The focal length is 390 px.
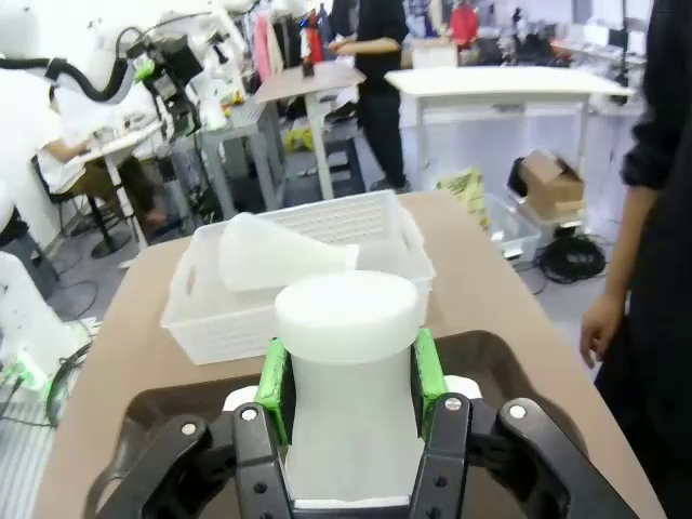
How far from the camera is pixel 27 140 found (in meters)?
2.327

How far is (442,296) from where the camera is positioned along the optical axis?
456mm

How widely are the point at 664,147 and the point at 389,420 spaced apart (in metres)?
0.490

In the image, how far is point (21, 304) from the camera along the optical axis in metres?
0.533

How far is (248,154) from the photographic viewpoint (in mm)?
2657

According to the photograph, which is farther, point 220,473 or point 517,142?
point 517,142

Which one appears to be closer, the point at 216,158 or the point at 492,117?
the point at 216,158

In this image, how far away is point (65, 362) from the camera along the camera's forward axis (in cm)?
60.1

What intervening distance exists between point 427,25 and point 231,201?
391.5 centimetres

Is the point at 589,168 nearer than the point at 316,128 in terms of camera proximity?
No

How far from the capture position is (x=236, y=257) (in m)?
0.453

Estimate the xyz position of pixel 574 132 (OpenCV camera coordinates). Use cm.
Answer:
(218.6, -131.2, 317.1)

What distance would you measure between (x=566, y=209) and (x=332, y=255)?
1.711 meters

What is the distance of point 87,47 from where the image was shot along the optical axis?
46.2 cm

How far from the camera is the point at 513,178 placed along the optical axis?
6.511ft

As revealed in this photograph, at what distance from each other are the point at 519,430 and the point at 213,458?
0.265 feet

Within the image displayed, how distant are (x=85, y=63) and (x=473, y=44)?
17.766ft

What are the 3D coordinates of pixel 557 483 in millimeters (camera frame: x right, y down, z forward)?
(48, 49, 70)

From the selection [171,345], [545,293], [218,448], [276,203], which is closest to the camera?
[218,448]

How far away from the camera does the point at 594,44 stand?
3.907 metres

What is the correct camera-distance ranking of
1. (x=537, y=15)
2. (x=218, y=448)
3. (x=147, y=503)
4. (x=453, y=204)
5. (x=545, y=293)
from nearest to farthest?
(x=147, y=503) → (x=218, y=448) → (x=453, y=204) → (x=545, y=293) → (x=537, y=15)

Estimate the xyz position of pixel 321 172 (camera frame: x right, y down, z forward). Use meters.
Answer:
(-0.150, -0.563, 2.239)

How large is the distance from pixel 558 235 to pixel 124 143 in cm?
241.4
